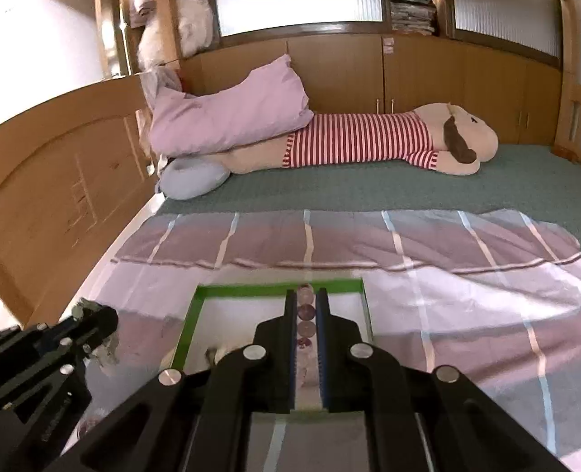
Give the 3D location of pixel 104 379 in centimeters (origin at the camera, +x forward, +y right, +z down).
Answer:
(37.1, -34.1, 26.1)

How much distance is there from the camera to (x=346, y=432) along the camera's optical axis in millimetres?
291

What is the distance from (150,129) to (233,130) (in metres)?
0.299

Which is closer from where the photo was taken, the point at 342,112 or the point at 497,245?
the point at 497,245

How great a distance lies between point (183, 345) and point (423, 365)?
355 mm

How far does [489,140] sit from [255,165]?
0.867 metres

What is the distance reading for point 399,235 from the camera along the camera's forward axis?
585mm

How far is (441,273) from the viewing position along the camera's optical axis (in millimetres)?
463

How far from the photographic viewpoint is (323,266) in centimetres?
54.6

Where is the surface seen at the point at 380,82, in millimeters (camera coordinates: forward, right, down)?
(969, 357, -624)

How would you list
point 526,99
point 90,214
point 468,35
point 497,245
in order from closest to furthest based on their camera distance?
point 497,245
point 90,214
point 468,35
point 526,99

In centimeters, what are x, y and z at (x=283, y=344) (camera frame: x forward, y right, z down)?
(8.5, -0.3, 3.5)

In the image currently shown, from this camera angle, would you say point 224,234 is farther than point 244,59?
No

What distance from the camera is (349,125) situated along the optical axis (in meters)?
0.905

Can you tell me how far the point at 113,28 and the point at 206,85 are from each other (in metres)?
1.462

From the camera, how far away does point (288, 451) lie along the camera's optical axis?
281 mm

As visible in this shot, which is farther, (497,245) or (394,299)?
(497,245)

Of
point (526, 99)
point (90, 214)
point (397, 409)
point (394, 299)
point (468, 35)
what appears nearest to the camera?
point (397, 409)

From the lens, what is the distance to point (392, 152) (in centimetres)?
89.0

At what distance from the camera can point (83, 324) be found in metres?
0.122

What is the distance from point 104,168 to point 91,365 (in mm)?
515

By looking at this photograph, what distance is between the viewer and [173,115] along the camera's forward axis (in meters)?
0.819

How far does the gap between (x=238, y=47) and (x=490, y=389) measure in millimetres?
1286
